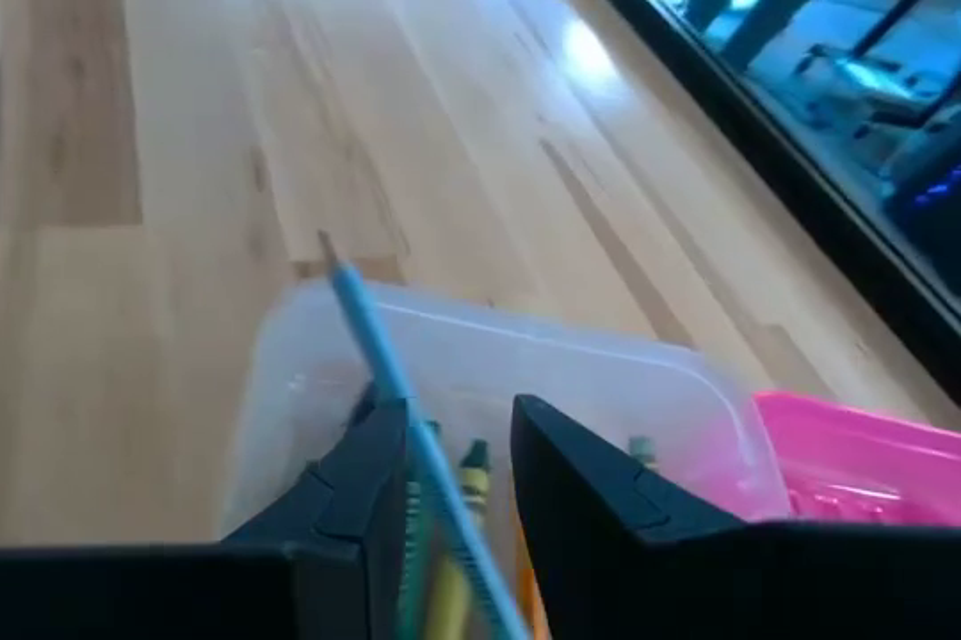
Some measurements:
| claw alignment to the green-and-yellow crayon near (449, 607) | left 0.1 cm / down 4.8 cm |
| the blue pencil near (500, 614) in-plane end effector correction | right 0.9 cm / down 4.0 cm |
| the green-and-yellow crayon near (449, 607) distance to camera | 12.8 cm |
